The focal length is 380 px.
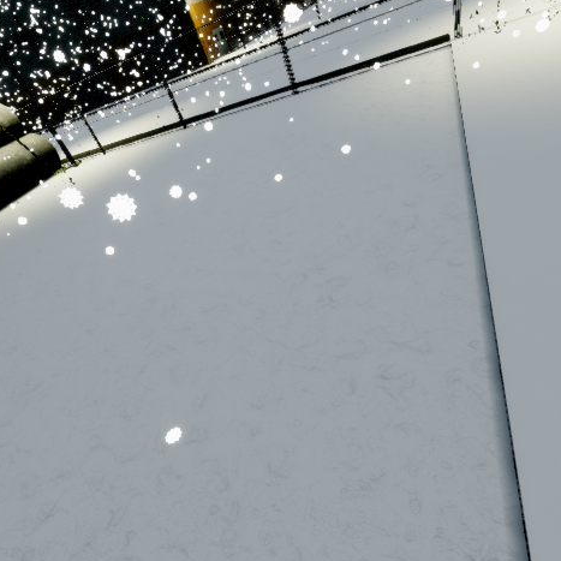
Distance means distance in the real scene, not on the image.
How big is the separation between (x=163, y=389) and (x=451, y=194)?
4.56 meters

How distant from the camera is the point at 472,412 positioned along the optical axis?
118 inches

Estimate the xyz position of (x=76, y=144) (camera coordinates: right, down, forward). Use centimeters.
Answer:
(-1286, -853, 2341)

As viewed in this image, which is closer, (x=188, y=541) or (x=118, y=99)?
(x=188, y=541)

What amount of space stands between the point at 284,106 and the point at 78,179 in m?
8.78

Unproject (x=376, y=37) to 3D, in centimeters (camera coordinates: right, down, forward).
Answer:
(403, -1032, 1676)

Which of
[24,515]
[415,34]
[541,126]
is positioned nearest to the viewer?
[24,515]

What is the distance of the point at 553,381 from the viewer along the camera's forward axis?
2.85 metres

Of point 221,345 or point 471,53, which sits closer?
point 221,345

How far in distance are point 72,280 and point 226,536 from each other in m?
6.21

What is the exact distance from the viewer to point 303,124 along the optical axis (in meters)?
10.7

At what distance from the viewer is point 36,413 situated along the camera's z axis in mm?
4530

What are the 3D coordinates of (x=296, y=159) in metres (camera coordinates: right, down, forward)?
(0.32, -2.72, 8.66)

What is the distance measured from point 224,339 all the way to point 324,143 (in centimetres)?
600

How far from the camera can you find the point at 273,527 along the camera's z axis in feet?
8.97

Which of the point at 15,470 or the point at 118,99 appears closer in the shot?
the point at 15,470

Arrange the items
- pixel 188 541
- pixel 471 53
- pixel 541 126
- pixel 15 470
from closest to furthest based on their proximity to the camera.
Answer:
pixel 188 541 → pixel 15 470 → pixel 541 126 → pixel 471 53

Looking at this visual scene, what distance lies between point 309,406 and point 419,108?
299 inches

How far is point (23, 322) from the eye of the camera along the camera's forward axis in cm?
660

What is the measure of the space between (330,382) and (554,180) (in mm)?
3629

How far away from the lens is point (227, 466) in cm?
321

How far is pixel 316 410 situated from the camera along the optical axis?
3.41 metres

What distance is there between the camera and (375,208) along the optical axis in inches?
230
